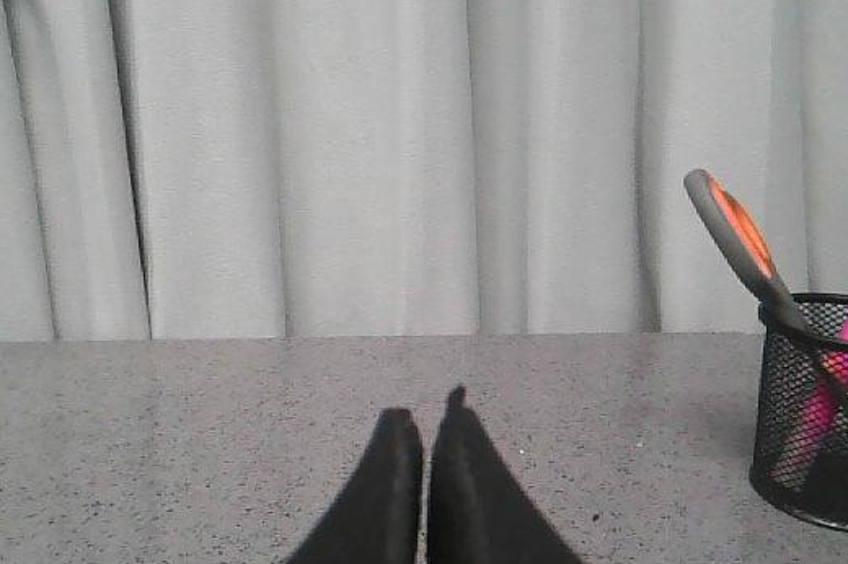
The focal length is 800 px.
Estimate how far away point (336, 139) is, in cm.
64.7
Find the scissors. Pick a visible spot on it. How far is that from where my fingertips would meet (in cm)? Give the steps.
Where the fingertips would meet: pixel (425, 464), depth ≈ 11.6 cm
Scissors: pixel (729, 224), depth ≈ 40.1 cm
Ahead = object depth - fingertip depth = 40.1 - 11.6 = 28.5 cm
Right of the fingertips ≈ 15.0 cm
Down from the fingertips ≈ -3.9 cm
Total distance = √(ahead² + right² + down²) = √(28.5² + 15.0² + (-3.9)²) = 32.4 cm
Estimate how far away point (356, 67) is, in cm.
63.3
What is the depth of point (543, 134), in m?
0.625
